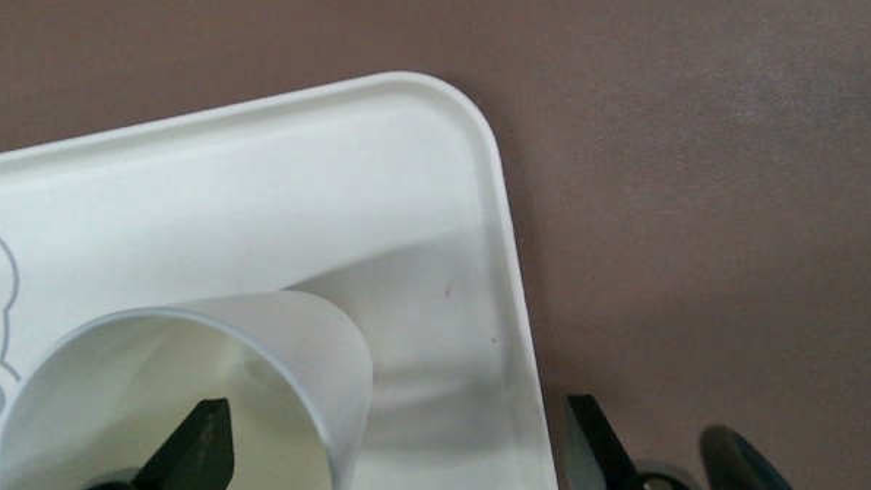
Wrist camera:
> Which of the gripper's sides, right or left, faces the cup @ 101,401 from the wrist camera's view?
Left.
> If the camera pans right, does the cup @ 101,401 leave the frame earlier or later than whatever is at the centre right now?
Earlier.
